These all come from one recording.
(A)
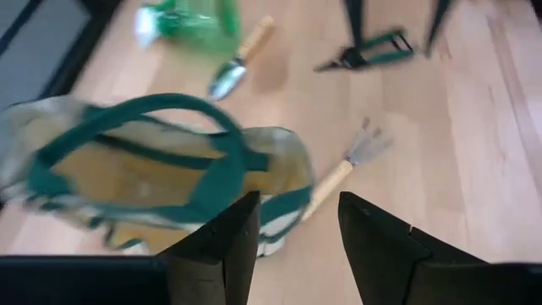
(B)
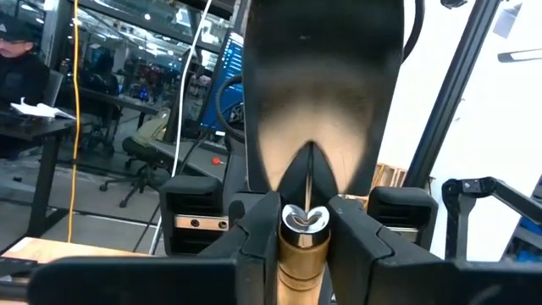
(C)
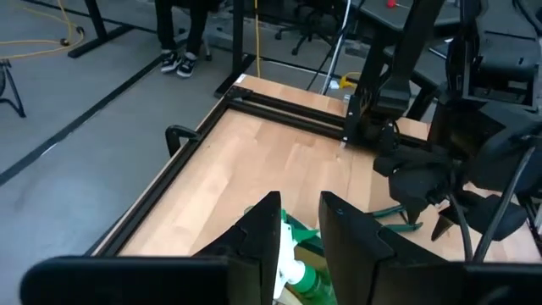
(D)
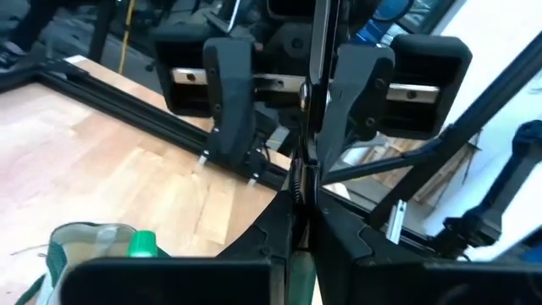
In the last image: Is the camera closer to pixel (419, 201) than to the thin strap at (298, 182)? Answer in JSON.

{"result": false}

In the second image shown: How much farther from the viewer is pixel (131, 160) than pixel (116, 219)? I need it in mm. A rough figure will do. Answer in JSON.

{"result_mm": 1120}

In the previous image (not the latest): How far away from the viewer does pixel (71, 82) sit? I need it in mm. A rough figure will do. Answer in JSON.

{"result_mm": 2069}

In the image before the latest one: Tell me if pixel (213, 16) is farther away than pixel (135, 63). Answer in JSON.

{"result": true}

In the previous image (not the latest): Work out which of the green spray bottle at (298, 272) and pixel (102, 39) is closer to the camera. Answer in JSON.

{"result": "green spray bottle at (298, 272)"}

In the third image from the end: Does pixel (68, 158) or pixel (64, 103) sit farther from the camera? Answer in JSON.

{"result": "pixel (68, 158)"}

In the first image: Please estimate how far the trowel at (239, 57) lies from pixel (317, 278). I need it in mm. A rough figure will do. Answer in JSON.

{"result_mm": 312}

